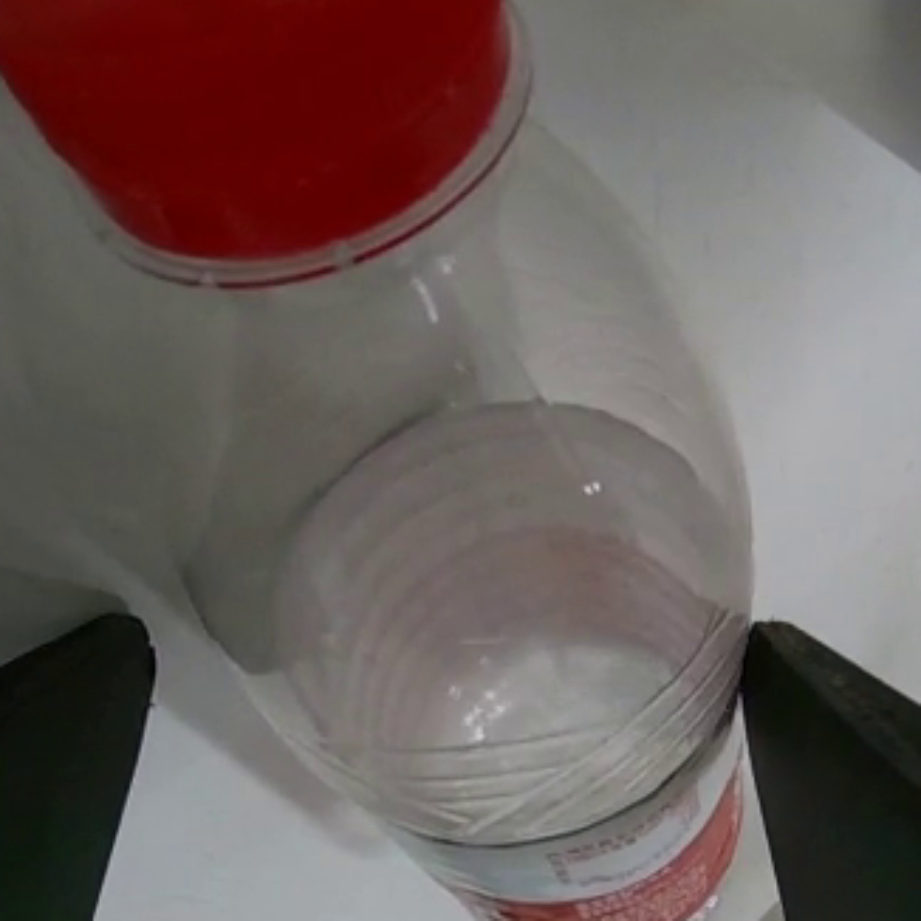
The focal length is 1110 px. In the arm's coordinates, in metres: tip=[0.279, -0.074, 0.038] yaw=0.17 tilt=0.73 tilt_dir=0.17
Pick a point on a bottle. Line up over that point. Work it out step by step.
Bottle: pixel (473, 560)
Spot straight below the gripper: (439, 641)
Offset right in the picture ≈ -0.004 m
Offset up in the picture ≈ 0.033 m
Picture right, in the arm's axes = (cos(yaw), sin(yaw)) = (cos(0.17), sin(0.17)) = (0.986, 0.169)
Picture up, in the arm's axes = (-sin(yaw), cos(yaw)) = (-0.169, 0.986)
Move = offset right · picture right + offset up · picture up = -0.004 · (0.986, 0.169) + 0.033 · (-0.169, 0.986) = (-0.010, 0.032) m
New position = tip + move = (0.279, -0.074) + (-0.010, 0.032) = (0.269, -0.042) m
Length of the move = √((-0.010)² + 0.032²) = 0.034 m
Already lined up (within 0.02 m)? 0.034 ≥ 0.02, so no
